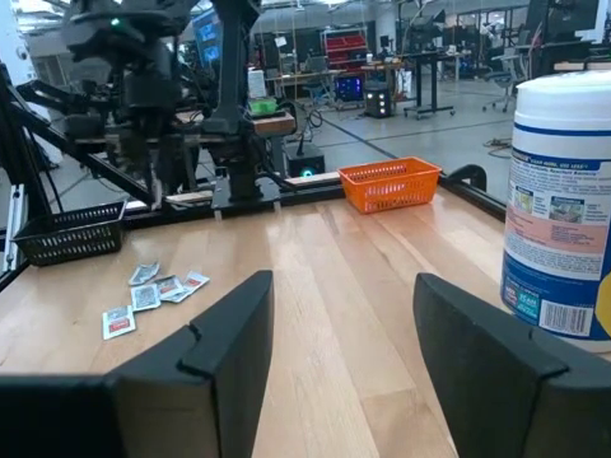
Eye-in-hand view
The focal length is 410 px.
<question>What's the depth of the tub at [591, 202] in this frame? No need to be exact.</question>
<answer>approximately 29cm</answer>
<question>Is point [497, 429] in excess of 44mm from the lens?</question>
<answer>yes</answer>
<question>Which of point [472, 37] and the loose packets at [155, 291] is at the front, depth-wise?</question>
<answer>the loose packets at [155, 291]</answer>
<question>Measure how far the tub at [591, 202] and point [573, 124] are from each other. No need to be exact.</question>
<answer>approximately 6cm</answer>
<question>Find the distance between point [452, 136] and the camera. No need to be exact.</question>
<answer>approximately 342cm</answer>
